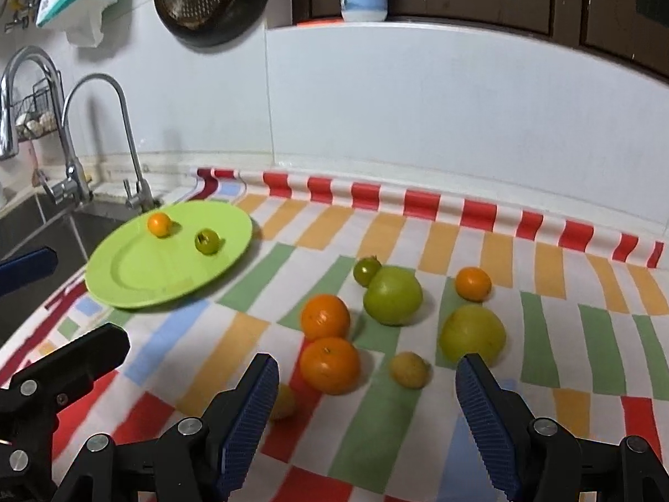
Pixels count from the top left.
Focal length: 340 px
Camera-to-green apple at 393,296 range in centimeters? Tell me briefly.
26.7 cm.
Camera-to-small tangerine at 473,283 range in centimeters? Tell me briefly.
30.5 cm.
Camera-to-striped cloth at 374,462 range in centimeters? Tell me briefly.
19.1 cm.
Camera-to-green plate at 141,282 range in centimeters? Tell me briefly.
32.0 cm.
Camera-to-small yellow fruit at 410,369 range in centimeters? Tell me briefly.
23.0 cm.
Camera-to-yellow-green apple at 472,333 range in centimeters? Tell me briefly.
23.2 cm.
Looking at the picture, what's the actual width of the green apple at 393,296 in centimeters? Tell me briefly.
Around 4.5 cm, I'd say.
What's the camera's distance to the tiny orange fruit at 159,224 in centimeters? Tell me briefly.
It's roughly 37.6 cm from the lens.
